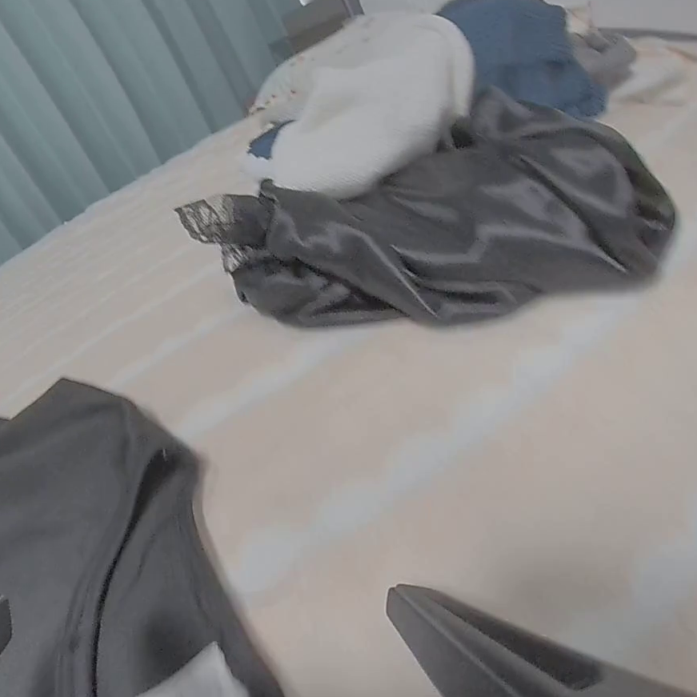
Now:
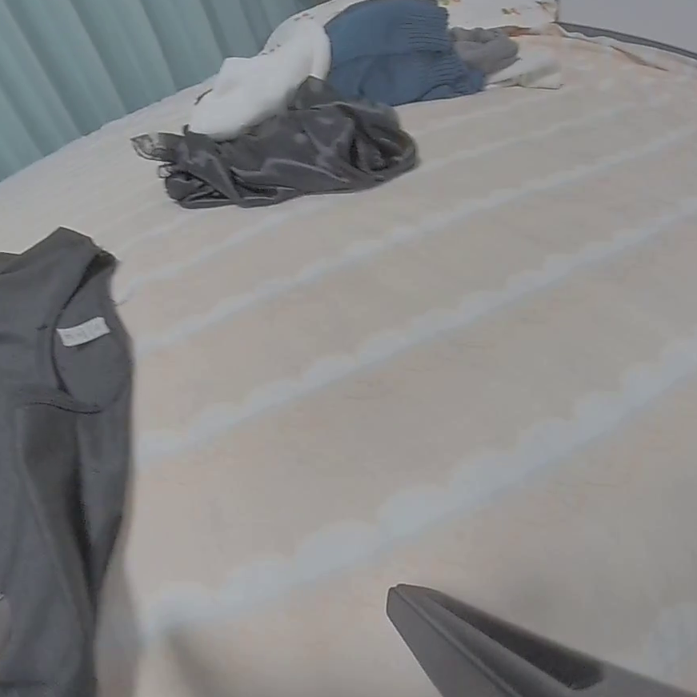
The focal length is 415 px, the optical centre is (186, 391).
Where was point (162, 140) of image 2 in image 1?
[229, 207]
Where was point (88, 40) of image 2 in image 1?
[60, 118]
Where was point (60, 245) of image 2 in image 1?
[71, 420]
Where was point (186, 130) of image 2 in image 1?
[272, 188]
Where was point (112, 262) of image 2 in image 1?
[189, 461]
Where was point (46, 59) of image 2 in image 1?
[16, 143]
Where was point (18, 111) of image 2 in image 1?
out of view
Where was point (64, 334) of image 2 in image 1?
out of view
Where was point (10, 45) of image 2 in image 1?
out of view
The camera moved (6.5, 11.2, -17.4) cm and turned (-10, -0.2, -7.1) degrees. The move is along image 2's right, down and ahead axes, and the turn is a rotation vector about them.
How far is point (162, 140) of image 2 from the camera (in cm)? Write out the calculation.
In image 1: (229, 207)
Lens distortion: too large to triangulate
Depth by eye ≈ 37.0 cm
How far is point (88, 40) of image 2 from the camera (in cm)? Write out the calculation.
In image 1: (60, 118)
Lens distortion: too large to triangulate
Depth by eye ≈ 117.0 cm
